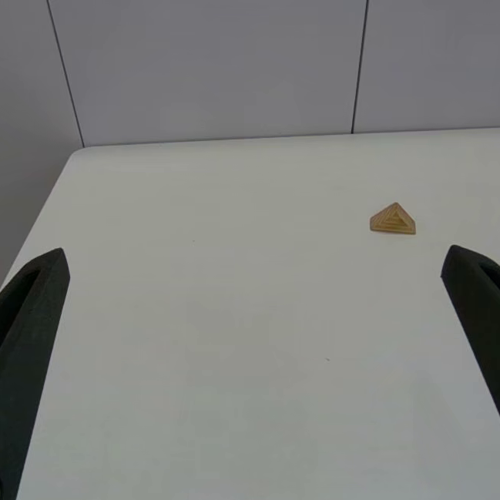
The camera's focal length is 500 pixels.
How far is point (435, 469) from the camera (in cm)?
33.7
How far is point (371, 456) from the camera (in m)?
0.345
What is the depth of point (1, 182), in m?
0.779
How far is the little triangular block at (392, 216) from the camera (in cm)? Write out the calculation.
Actual size ≈ 4.2 cm
Endpoints: (373, 215), (413, 219)
Apparent size = √((413 - 373)² + (219 - 215)²) = 40 px
Depth = focal length × actual size / apparent size = 500 × 4.2 / 40 = 52.5 cm
